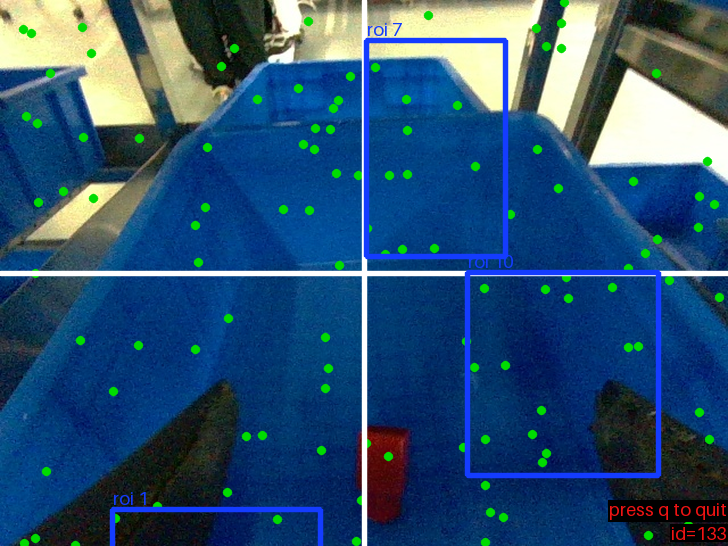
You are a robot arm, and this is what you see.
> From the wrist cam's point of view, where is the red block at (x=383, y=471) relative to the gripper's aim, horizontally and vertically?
left 0.2 centimetres and down 16.9 centimetres
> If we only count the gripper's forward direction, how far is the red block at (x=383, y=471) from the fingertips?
10.8 centimetres
